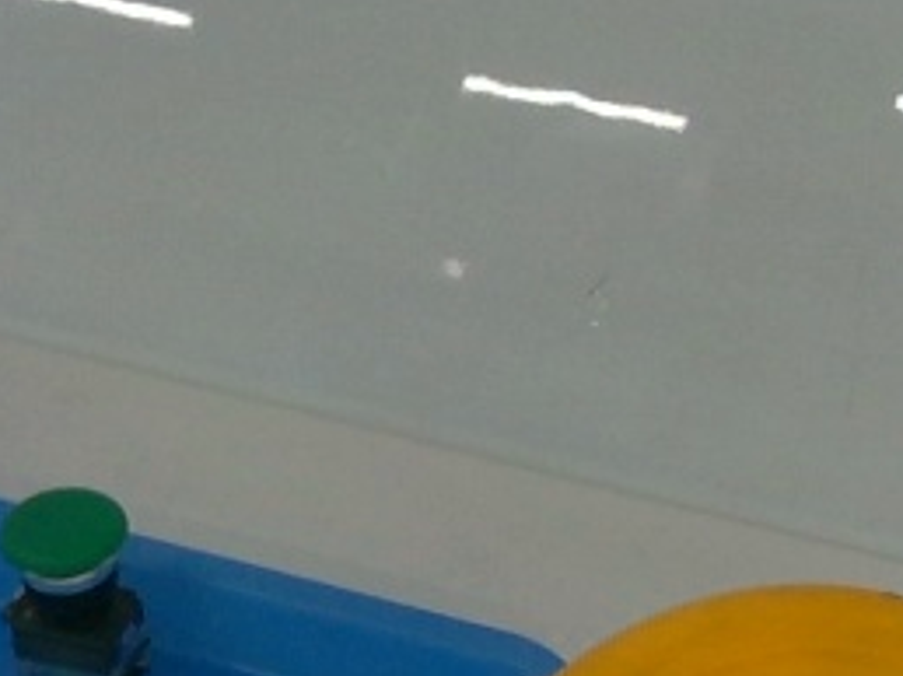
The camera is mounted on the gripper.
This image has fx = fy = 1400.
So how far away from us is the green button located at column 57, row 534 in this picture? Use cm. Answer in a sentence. Measured from the camera, the green button located at column 57, row 534 is 43.0 cm away.
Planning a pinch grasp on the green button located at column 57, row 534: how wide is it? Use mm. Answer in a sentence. The estimated width of the green button located at column 57, row 534 is 38 mm.
